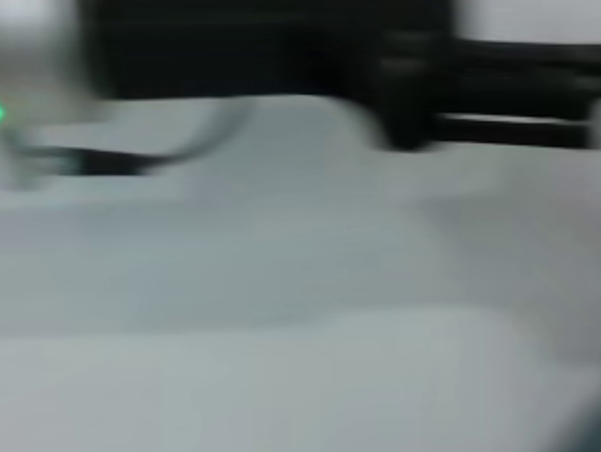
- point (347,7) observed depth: 28.0 cm
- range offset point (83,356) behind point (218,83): 8.7 cm
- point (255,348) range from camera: 37.4 cm
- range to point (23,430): 36.6 cm
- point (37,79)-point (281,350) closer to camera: point (37,79)
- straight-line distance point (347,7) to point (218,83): 3.8 cm
